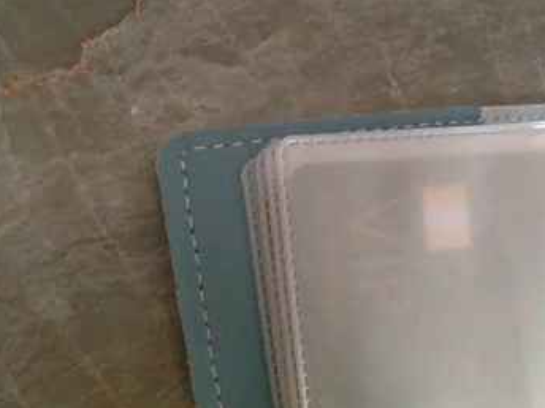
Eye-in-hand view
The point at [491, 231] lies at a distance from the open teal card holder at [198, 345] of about 53 millimeters.
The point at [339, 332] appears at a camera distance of 95 millimeters.
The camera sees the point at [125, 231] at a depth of 102 millimeters.
